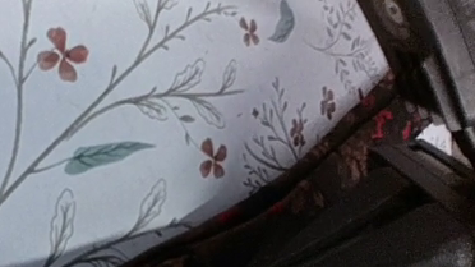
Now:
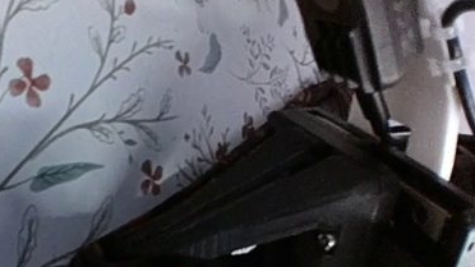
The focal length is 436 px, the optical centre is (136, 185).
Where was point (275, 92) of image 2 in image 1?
[358, 65]
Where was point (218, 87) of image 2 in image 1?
[292, 58]
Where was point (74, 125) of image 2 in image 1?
[118, 101]
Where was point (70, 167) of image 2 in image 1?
[114, 148]
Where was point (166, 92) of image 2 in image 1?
[230, 63]
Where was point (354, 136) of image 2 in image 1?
moved
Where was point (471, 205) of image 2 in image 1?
moved
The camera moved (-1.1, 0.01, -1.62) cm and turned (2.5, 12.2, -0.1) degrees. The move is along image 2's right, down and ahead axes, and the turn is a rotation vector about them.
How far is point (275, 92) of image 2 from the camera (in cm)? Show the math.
Match in image 1: (358, 65)
Lens distortion: too large to triangulate
Depth ≈ 26.7 cm
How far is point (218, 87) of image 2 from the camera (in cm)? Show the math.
Match in image 1: (292, 58)
Lens distortion: too large to triangulate
Depth ≈ 20.5 cm
